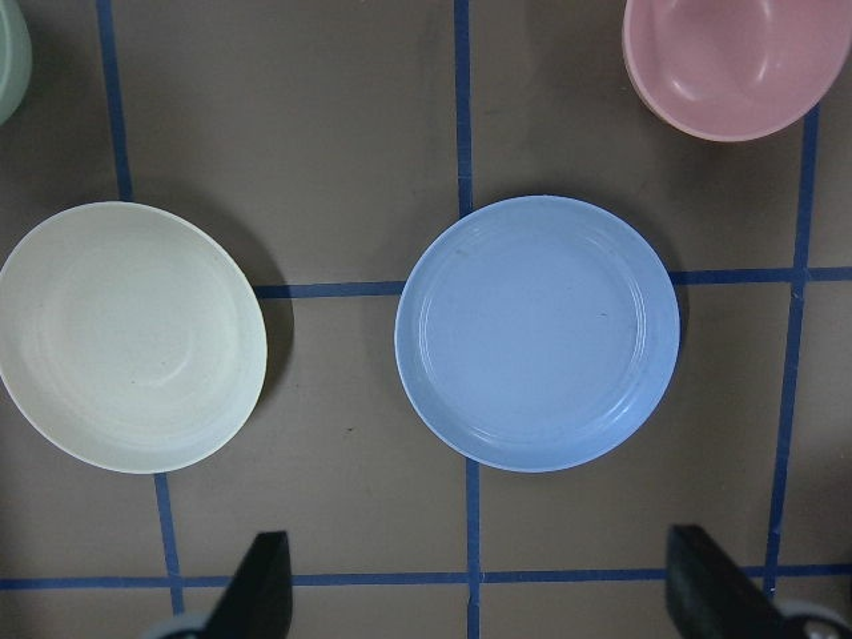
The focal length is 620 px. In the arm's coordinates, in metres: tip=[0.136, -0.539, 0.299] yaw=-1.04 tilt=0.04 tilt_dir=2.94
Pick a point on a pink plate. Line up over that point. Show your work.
Pink plate: at (728, 69)
Going straight down, the gripper lands at: (456, 340)
Offset right in the picture ≈ 0.186 m
Offset up in the picture ≈ 0.183 m
Picture right, in the arm's axes = (cos(yaw), sin(yaw)) = (cos(-1.04), sin(-1.04)) = (0.506, -0.862)
Picture up, in the arm's axes = (-sin(yaw), cos(yaw)) = (0.862, 0.506)
Move = offset right × picture right + offset up × picture up = 0.186 × (0.506, -0.862) + 0.183 × (0.862, 0.506) = (0.252, -0.068) m
Target = tip + move = (0.136, -0.539) + (0.252, -0.068) = (0.388, -0.607) m
Length of the move = √(0.252² + (-0.068)²) = 0.261 m
Lined up before the move (within 0.02 m)? 0.261 ≥ 0.02, so no
